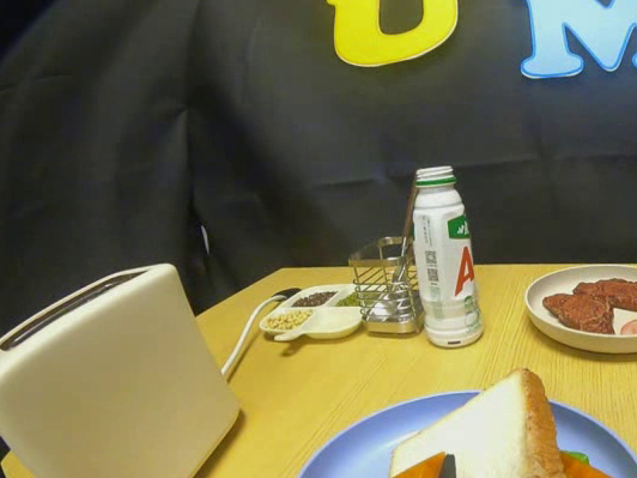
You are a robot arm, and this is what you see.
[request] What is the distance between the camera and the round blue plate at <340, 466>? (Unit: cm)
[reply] 20.7 cm
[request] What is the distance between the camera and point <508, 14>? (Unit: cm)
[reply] 57.8 cm
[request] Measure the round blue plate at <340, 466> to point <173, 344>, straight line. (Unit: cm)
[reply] 15.8 cm
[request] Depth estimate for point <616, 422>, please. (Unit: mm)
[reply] 180 mm
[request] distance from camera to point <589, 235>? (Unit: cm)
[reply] 55.4 cm
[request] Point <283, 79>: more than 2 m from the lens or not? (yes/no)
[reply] no
